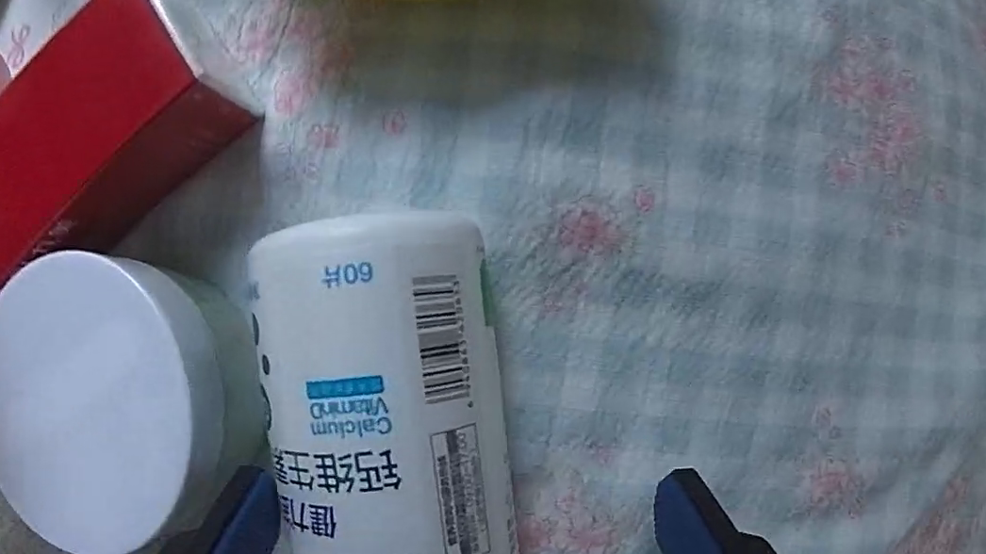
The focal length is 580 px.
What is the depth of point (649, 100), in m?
0.140
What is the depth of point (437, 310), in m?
0.110
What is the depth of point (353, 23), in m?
0.141
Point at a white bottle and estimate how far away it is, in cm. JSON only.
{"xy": [387, 436], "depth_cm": 10.4}
